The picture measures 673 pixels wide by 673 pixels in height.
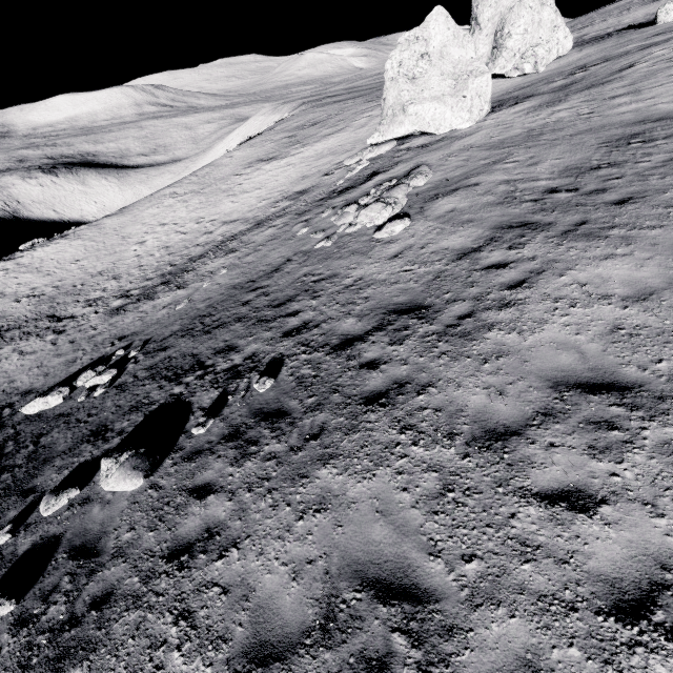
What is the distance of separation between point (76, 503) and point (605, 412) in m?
10.4

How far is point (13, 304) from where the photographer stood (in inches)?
1158

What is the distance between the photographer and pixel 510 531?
4.09 meters

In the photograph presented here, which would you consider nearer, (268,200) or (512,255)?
(512,255)

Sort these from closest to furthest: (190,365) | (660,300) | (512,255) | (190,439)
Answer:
1. (660,300)
2. (190,439)
3. (512,255)
4. (190,365)

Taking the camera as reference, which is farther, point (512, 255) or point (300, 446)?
point (512, 255)

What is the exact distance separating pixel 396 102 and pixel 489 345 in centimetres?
2002

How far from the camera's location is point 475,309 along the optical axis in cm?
745

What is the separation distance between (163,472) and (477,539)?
20.6 ft

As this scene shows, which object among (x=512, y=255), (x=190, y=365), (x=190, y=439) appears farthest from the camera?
(x=190, y=365)

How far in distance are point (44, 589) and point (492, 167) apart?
17397 millimetres

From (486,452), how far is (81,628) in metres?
6.59

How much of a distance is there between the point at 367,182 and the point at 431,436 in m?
17.2

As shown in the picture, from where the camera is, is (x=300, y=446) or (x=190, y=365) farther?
(x=190, y=365)

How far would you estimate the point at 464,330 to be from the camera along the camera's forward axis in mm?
7082

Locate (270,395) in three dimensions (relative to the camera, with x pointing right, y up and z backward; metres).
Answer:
(-1.55, -1.40, -7.95)

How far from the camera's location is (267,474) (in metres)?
6.05

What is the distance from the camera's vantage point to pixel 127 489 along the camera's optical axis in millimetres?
6965

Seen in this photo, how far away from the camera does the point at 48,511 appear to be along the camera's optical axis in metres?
7.52

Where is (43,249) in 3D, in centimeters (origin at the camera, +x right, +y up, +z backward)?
(-3264, 967, -3750)

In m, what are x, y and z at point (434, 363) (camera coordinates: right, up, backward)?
(1.96, -0.53, -6.69)

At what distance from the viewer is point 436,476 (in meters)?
4.91

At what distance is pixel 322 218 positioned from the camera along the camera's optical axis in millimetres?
17781
